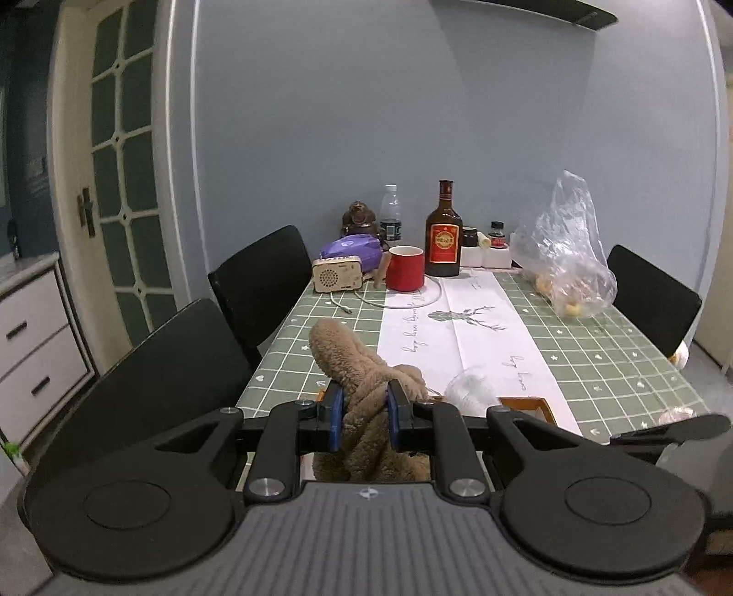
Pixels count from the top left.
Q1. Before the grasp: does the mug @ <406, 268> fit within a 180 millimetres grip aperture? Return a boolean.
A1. True

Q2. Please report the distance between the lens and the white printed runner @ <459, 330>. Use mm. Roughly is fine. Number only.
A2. 630

